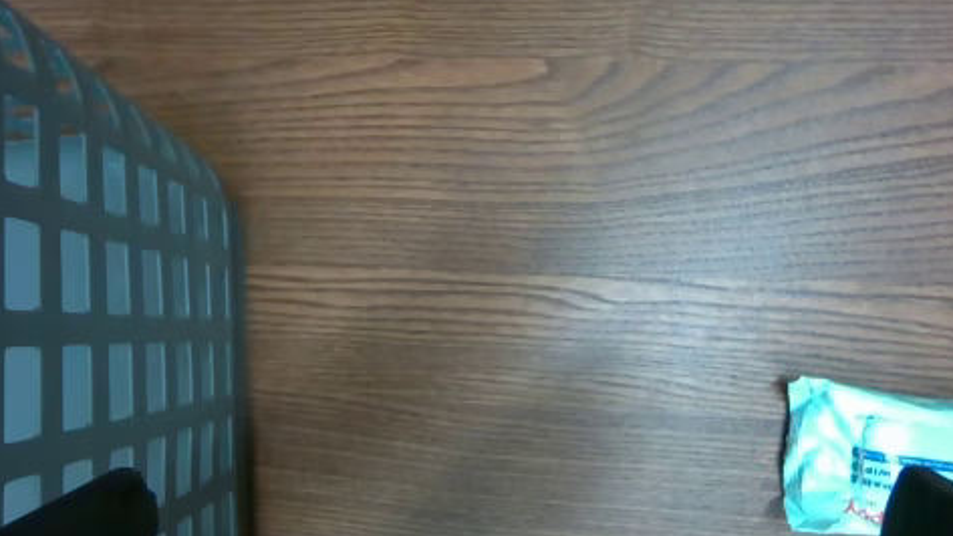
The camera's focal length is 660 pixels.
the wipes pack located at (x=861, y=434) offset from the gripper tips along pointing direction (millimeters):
178
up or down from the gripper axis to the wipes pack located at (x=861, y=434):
down
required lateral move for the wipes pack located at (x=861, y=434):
right
